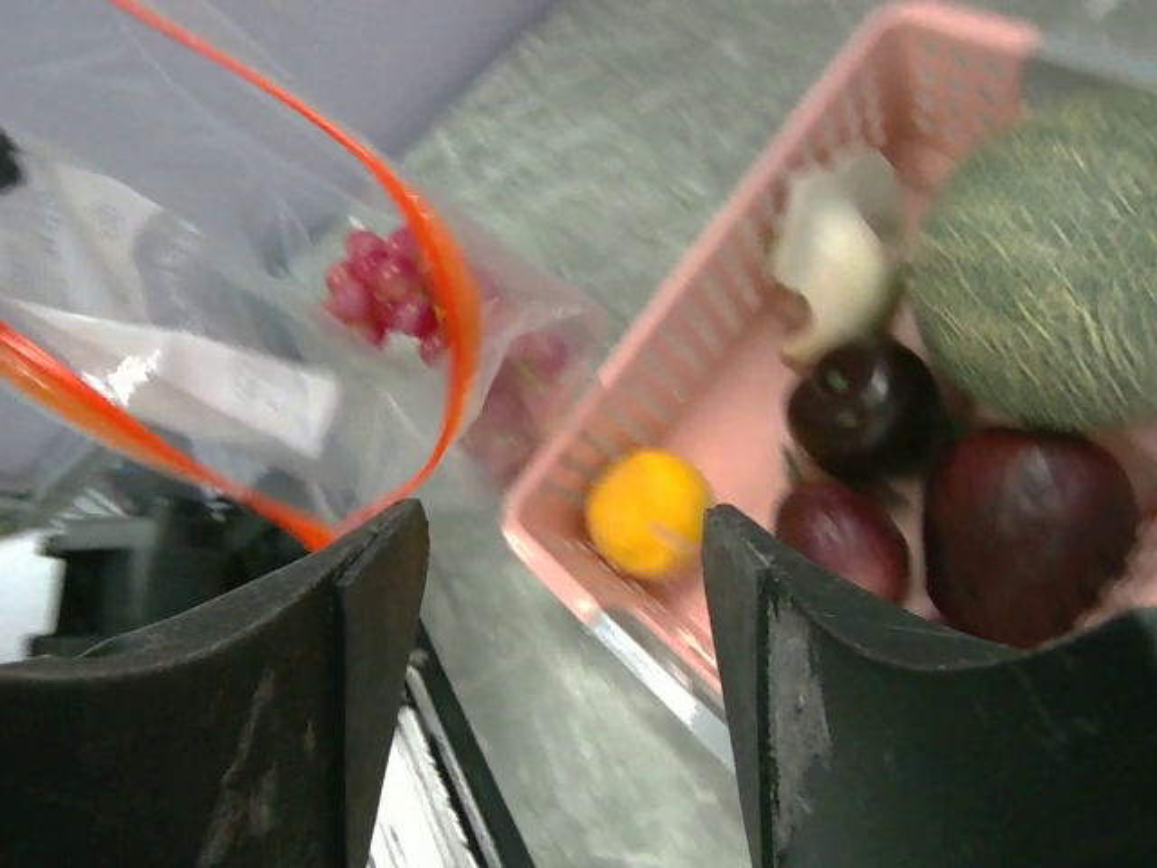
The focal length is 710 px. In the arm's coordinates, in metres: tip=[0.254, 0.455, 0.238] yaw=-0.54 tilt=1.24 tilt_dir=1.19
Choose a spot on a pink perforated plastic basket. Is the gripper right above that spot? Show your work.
Pink perforated plastic basket: pixel (926, 80)
Where the gripper would land: (781, 595)
Error right in the image ≈ 0.096 m
Error up in the image ≈ 0.223 m
Image right, in the arm's axes = (cos(yaw), sin(yaw)) = (cos(-0.54), sin(-0.54)) = (0.858, -0.514)
Image up, in the arm's axes = (-sin(yaw), cos(yaw)) = (0.514, 0.858)
Move = error right × image right + error up × image up = 0.096 × (0.858, -0.514) + 0.223 × (0.514, 0.858) = (0.197, 0.142) m
New position = tip + move = (0.254, 0.455) + (0.197, 0.142) = (0.451, 0.597) m
Distance to move = √(0.197² + 0.142²) = 0.243 m
Lined up (within 0.02 m)? 0.243 ≥ 0.02, so no
